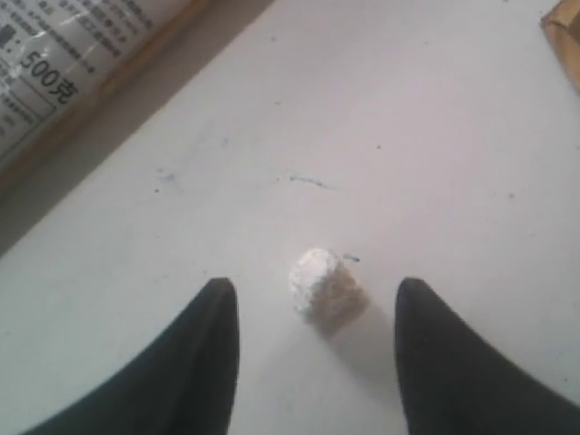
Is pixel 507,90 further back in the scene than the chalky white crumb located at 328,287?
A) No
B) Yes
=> B) Yes
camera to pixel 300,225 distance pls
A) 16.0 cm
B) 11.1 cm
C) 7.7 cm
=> A) 16.0 cm
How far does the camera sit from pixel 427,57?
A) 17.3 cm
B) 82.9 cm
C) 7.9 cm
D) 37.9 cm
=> A) 17.3 cm
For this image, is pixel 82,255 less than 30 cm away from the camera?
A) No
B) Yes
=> B) Yes
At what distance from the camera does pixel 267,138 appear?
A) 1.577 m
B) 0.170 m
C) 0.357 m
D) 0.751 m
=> B) 0.170 m
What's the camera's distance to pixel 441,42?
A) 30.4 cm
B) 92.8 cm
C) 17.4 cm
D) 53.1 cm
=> C) 17.4 cm
